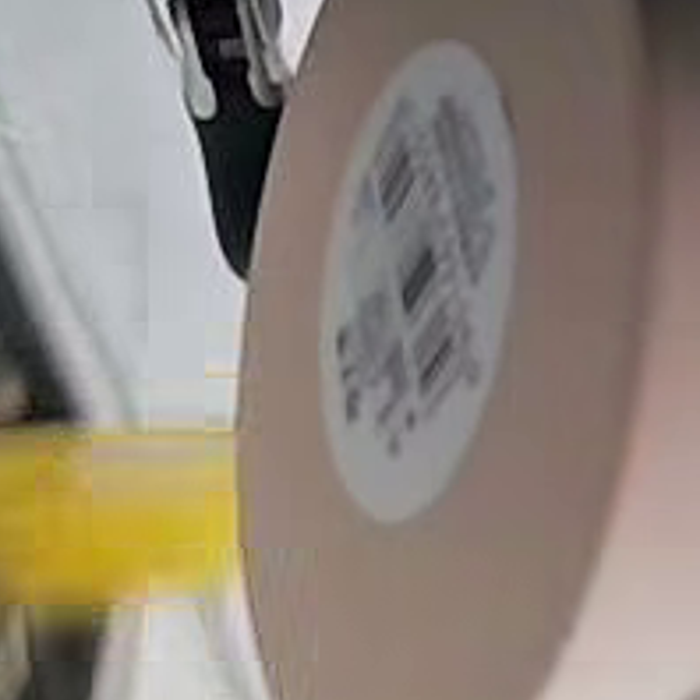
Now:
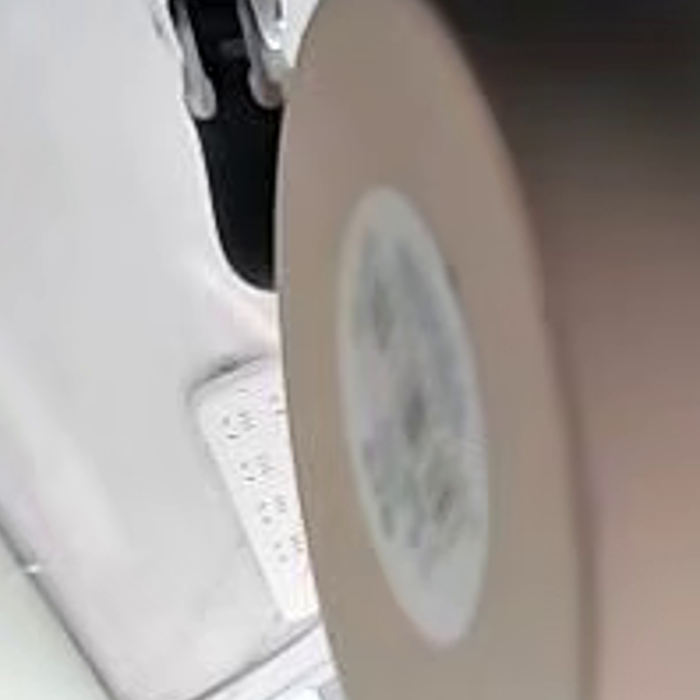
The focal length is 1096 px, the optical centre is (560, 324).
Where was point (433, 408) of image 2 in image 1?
moved
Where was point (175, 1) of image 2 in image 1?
on the gripper
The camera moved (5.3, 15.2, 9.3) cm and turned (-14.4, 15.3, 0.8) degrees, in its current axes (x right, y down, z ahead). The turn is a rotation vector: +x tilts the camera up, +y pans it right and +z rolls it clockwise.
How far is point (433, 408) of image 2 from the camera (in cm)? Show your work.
Match in image 1: it moved, so can't triangulate
Depth ≈ 9.3 cm
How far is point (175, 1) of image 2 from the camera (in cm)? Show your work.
Match in image 1: it moves with the camera, so can't triangulate
Depth ≈ 13.2 cm
